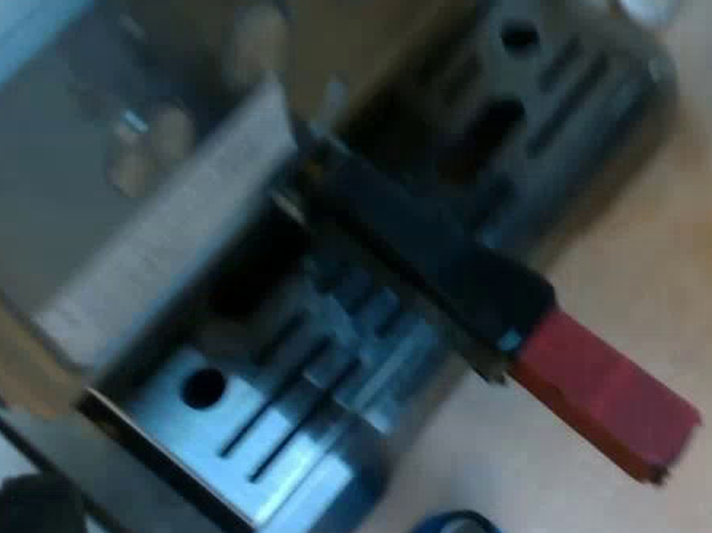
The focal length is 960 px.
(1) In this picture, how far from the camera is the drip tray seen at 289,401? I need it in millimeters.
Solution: ~390 millimeters
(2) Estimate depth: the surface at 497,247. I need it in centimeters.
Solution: ~41.4 centimeters
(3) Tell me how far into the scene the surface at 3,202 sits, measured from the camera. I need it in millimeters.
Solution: ~165 millimeters
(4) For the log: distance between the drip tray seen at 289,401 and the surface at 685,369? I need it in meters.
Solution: ~0.189 meters
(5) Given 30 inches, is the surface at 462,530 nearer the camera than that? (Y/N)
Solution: Y
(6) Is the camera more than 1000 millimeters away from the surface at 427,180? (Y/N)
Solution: N
